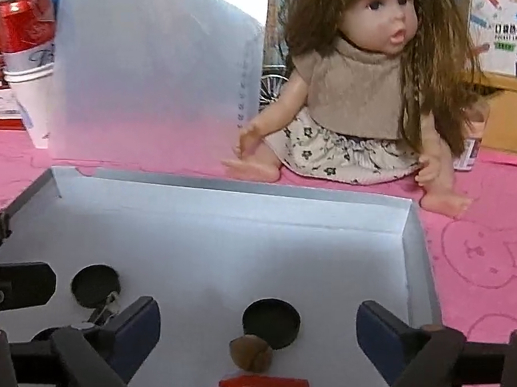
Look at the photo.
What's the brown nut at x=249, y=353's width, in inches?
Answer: 0.9 in
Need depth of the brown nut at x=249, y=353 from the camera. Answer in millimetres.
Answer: 210 mm
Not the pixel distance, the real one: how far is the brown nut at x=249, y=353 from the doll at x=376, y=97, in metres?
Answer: 0.239 m
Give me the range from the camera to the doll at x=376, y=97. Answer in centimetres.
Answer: 34.6 cm
